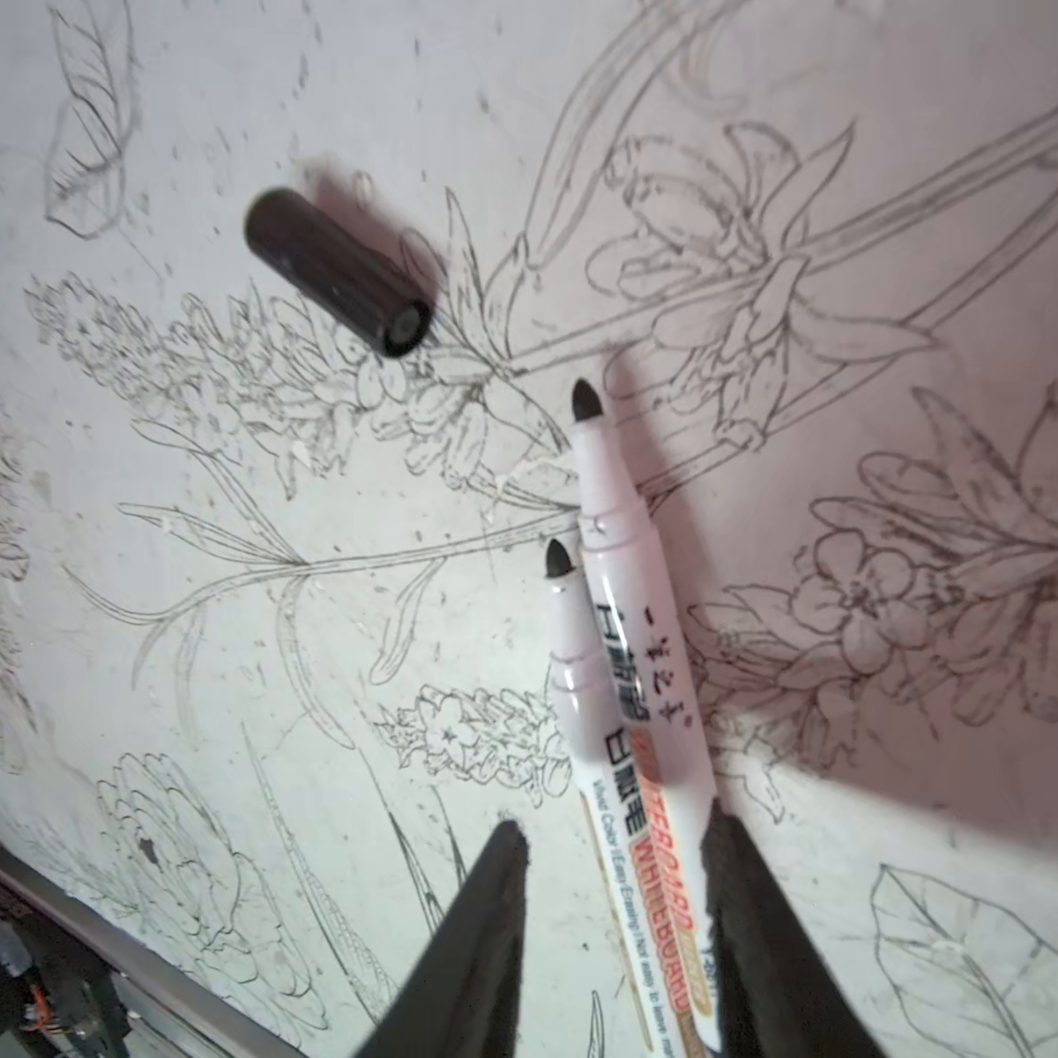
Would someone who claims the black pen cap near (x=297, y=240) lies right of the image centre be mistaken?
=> yes
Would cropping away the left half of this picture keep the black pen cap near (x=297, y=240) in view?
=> no
